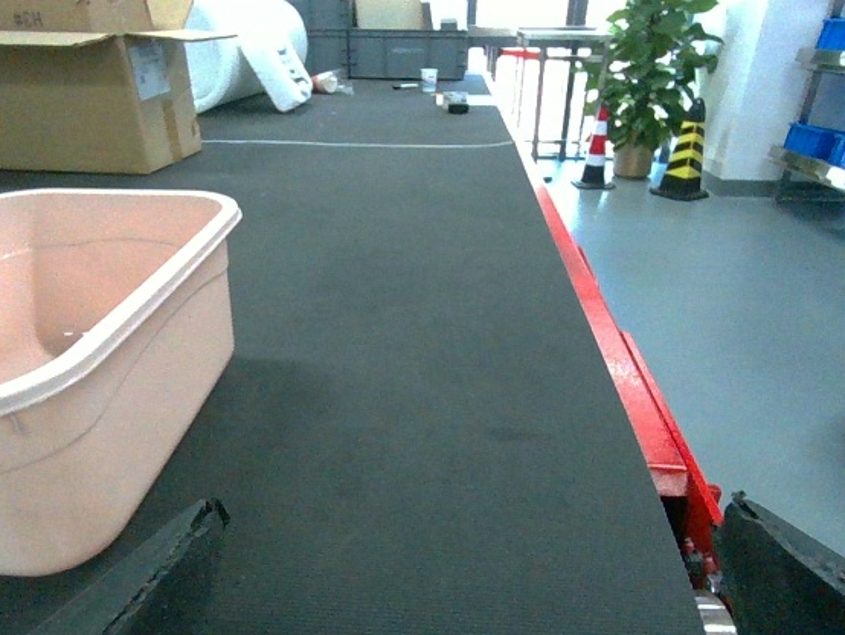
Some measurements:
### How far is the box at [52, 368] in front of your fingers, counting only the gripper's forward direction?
0.161 meters.

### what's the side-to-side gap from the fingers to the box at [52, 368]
0.174 meters to the left.

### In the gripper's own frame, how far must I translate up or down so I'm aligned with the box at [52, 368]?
0.064 meters down.

